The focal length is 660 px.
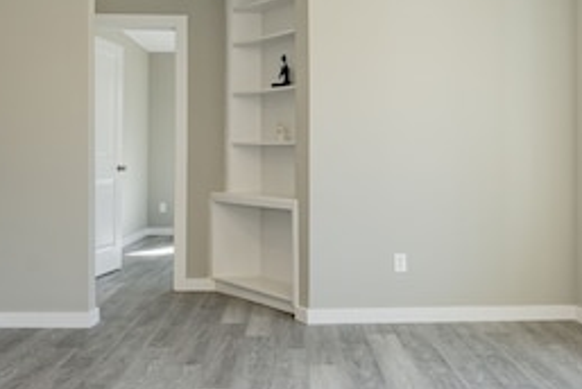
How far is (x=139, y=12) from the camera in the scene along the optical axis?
5155mm

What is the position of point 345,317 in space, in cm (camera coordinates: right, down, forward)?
(36, 78, 424)

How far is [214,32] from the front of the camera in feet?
16.9

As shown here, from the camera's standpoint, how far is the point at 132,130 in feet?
26.6

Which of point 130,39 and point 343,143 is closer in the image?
point 343,143

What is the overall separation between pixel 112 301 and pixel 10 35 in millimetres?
1982

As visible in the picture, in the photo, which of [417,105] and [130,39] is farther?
[130,39]

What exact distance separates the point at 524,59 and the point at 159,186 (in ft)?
18.8

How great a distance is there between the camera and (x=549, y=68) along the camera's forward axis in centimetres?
419

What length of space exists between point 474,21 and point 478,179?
1.03 m

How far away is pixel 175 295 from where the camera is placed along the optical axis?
5.13 meters

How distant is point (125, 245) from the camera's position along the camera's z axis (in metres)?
7.74

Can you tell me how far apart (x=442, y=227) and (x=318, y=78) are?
1.25 metres

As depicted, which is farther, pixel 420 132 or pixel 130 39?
pixel 130 39

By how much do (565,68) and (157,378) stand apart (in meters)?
3.11

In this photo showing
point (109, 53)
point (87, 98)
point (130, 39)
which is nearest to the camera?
point (87, 98)

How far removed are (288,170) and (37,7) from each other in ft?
6.48

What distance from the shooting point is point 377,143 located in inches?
165

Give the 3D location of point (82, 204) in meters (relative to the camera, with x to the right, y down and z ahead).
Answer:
(-1.27, 0.05, 4.21)

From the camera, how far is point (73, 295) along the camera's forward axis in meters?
4.26

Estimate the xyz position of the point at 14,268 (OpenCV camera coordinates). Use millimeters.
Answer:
(-1691, 442, 4274)

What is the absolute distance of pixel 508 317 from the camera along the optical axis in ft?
13.9

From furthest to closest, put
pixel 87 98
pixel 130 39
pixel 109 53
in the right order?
pixel 130 39
pixel 109 53
pixel 87 98
